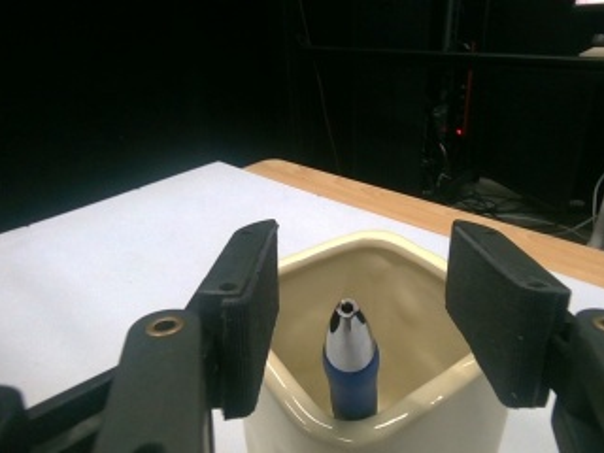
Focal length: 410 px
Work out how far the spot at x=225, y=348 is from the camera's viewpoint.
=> Around 0.067 metres
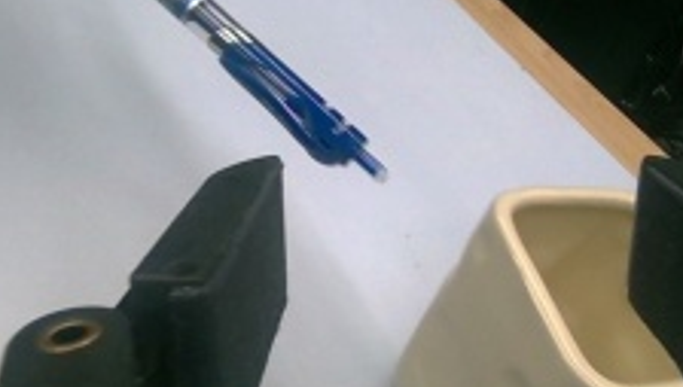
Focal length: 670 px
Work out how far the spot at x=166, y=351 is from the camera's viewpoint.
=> Around 0.070 metres
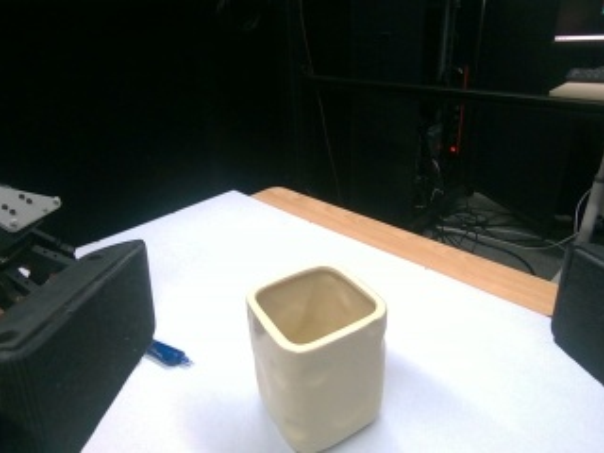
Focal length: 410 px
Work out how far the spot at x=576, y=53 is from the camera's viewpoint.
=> Around 1.491 metres
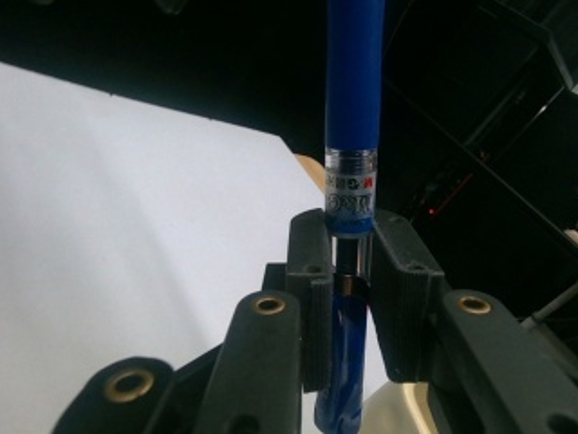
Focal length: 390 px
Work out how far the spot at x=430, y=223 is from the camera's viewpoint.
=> Around 2.032 metres
